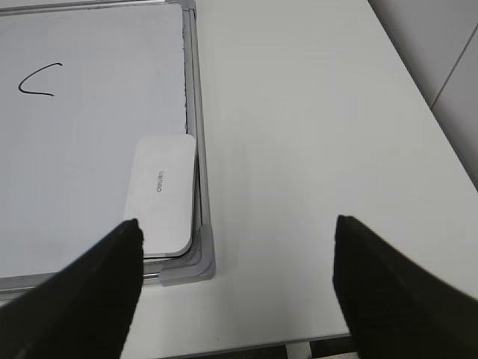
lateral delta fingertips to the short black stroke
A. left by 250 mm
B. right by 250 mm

A.

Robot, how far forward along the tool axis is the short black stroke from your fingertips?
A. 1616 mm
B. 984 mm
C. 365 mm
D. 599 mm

C.

